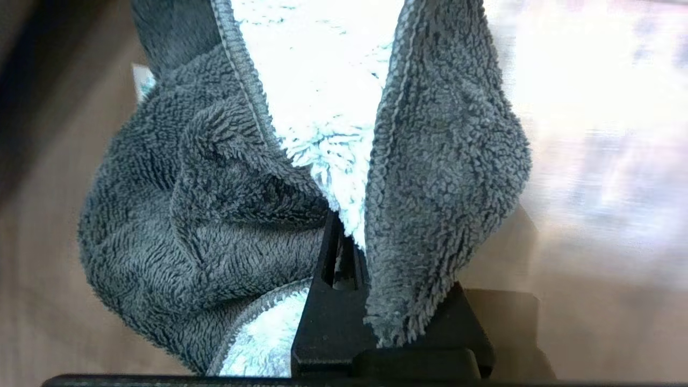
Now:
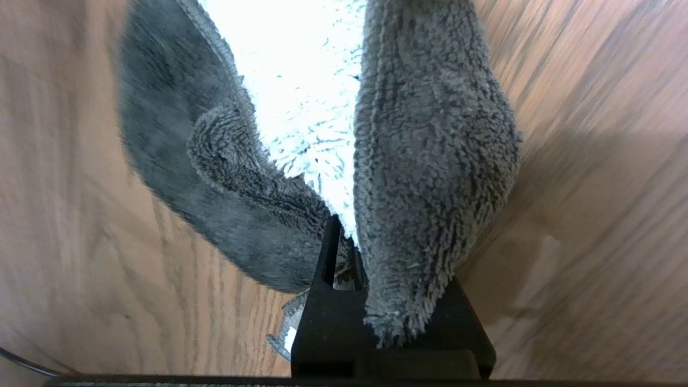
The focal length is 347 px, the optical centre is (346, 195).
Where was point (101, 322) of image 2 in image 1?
out of view
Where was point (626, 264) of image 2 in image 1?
out of view
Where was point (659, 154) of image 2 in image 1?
out of view
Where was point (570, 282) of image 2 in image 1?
out of view
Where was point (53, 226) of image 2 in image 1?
out of view
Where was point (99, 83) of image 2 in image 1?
out of view
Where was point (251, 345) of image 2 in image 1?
out of view
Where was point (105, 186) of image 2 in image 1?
out of view
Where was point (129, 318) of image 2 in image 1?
out of view
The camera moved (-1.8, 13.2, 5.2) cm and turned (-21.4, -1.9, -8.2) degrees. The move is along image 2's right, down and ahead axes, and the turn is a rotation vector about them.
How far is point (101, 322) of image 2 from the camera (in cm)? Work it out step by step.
In image 1: out of view, so can't triangulate
Depth ≈ 27.4 cm
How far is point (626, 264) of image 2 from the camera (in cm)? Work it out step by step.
In image 1: out of view, so can't triangulate
Depth ≈ 12.2 cm
